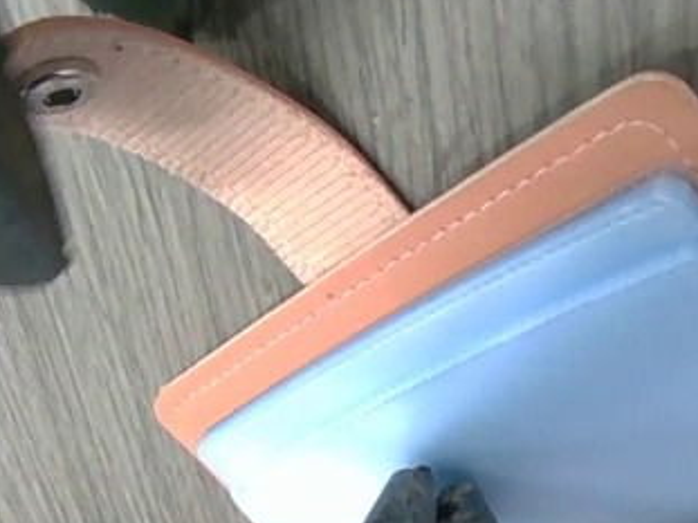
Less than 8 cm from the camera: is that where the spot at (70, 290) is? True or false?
False
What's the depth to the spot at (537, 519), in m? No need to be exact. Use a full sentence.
The camera is separated from the spot at (537, 519) by 0.14 m.
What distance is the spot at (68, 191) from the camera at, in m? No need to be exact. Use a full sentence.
Relative to the camera, the spot at (68, 191) sits at a depth of 0.16 m.
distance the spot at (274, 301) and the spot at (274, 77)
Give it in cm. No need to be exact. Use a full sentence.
Taking depth into account, the spot at (274, 301) and the spot at (274, 77) are 3 cm apart.
